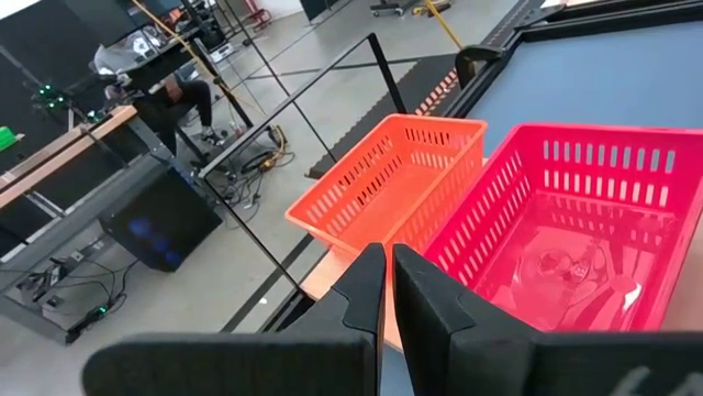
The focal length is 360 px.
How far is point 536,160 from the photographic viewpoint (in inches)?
10.41

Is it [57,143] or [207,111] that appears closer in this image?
[57,143]

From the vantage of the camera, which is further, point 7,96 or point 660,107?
point 7,96

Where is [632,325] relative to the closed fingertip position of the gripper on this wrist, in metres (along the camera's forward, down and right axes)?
(0.083, 0.049, 0.142)

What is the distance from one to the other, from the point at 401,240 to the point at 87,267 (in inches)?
105.63

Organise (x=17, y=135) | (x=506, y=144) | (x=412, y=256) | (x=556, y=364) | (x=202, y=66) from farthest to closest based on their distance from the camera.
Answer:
(x=202, y=66)
(x=17, y=135)
(x=506, y=144)
(x=412, y=256)
(x=556, y=364)

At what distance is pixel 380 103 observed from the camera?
249.8cm

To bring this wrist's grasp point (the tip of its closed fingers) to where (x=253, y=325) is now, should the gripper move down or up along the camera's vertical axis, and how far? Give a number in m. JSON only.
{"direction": "down", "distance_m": 0.514}

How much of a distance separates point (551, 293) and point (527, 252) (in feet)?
0.113

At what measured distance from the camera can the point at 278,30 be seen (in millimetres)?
5264

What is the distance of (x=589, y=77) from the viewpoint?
17.00 inches

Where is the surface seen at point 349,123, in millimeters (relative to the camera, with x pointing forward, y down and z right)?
(2497, -543, -33)

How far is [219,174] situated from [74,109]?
3.070 feet

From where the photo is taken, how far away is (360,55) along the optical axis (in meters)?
3.418

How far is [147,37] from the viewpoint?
6.917ft

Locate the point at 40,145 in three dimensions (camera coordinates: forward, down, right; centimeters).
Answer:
(215.1, -34.0, -192.6)

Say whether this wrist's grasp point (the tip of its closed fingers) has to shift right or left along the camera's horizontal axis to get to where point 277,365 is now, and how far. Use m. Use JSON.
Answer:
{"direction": "left", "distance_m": 0.018}

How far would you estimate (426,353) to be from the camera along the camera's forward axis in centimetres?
7.1

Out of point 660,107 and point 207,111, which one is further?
point 207,111

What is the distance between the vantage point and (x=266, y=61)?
429.8 centimetres

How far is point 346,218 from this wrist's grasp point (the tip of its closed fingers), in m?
0.228

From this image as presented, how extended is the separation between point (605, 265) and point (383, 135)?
0.207m

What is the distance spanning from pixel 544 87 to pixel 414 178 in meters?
0.251

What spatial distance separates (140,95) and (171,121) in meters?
0.250

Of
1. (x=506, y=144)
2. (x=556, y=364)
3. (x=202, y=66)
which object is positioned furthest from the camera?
(x=202, y=66)

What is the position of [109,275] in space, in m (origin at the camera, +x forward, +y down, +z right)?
(2.350, 0.496, -1.639)

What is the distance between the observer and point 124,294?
2.160 m
